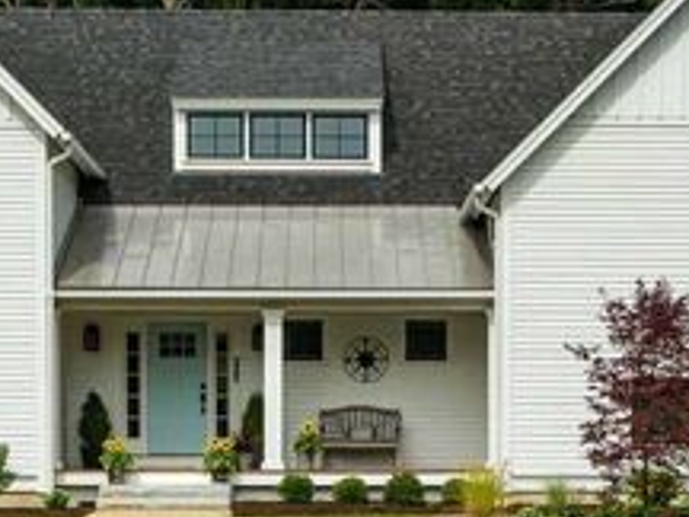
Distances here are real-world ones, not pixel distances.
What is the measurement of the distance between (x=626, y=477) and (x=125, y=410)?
8931 mm

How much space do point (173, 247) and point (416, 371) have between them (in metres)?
3.95

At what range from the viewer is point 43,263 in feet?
86.6

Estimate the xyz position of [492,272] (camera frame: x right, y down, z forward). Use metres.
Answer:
(2.06, 0.20, 27.60)

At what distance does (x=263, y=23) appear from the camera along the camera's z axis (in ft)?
105

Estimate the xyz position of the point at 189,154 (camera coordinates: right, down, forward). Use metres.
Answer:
(-2.36, -1.58, 30.10)

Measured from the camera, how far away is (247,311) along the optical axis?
28.6 metres

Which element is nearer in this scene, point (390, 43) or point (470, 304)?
point (470, 304)

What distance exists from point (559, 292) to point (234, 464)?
4.92 metres

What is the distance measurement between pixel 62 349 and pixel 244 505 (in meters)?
4.41

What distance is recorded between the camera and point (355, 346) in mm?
28860

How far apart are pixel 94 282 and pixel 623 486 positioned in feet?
26.5

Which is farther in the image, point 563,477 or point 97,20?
point 97,20

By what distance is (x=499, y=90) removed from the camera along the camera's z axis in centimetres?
3147

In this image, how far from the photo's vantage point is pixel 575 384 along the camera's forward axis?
26.4m

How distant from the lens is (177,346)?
2915 cm

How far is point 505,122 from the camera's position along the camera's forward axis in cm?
3088

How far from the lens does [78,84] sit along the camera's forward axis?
31333 mm

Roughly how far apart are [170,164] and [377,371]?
15.0ft

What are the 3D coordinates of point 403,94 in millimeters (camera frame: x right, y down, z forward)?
(938, -2611, 31430)
